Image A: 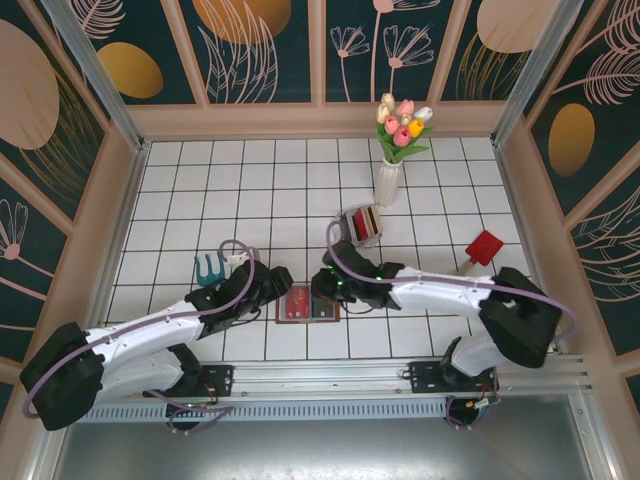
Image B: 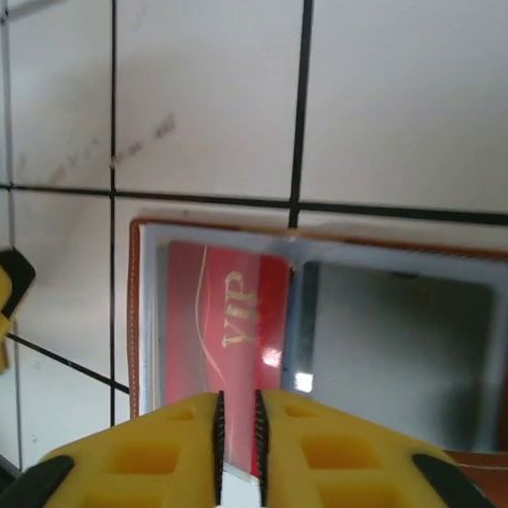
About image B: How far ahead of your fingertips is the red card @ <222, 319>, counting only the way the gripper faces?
Roughly 0.065 m.
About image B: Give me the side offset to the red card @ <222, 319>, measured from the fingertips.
My estimate is 0.006 m to the left.
